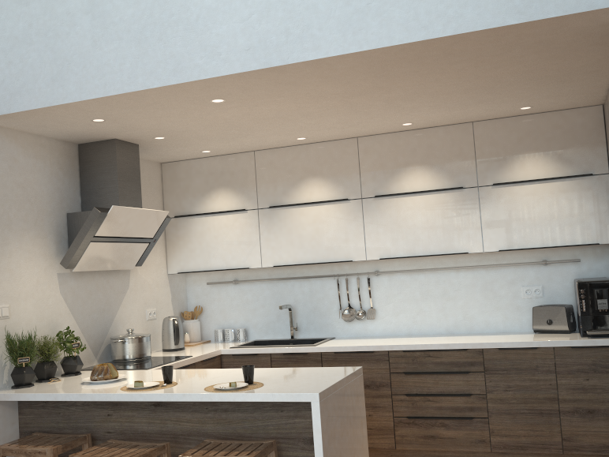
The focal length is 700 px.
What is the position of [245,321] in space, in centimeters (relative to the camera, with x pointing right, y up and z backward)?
(-50, -79, -597)

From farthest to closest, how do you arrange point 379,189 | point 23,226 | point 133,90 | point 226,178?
point 226,178, point 379,189, point 23,226, point 133,90

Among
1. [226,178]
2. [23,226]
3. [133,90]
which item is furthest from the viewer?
[226,178]

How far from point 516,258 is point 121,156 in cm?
297

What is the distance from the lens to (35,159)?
14.5ft

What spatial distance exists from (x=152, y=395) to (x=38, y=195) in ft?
5.52

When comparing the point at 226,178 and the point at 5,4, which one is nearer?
the point at 5,4

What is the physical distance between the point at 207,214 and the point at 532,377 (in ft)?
9.15

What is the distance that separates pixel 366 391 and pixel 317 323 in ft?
2.97

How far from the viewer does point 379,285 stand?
560 centimetres

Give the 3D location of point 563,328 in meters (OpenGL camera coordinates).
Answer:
(1.80, -0.70, -4.93)

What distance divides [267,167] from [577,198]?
91.0 inches

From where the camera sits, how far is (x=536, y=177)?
16.2ft

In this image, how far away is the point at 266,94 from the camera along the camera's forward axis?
387 centimetres

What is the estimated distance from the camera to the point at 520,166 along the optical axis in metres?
4.97

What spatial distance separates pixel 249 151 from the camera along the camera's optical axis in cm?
566

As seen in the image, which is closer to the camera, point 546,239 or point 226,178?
point 546,239

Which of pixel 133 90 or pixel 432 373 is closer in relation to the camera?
pixel 133 90

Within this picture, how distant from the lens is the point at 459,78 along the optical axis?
384cm

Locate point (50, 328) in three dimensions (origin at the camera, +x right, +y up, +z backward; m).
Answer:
(-1.63, -0.64, -4.44)

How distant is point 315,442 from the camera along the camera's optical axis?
3.23 meters

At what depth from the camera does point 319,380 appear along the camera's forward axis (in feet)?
11.8

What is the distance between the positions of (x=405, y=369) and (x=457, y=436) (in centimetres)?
55
